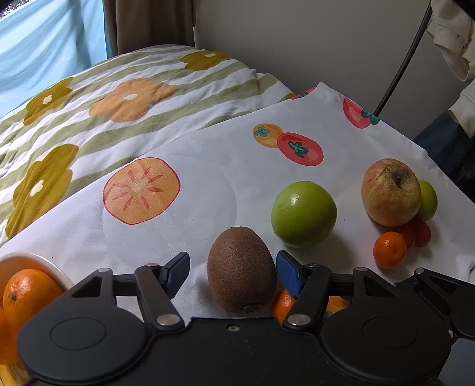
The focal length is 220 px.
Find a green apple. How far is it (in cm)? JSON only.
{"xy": [303, 214], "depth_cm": 16.1}
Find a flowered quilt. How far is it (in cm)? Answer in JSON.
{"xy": [119, 98], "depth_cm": 60.6}
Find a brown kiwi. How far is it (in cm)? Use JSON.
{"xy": [241, 269], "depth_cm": 14.1}
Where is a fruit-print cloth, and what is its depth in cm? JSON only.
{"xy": [208, 196], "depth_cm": 21.3}
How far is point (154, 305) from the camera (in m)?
0.068
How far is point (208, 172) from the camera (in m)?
0.230
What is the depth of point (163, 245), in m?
0.182
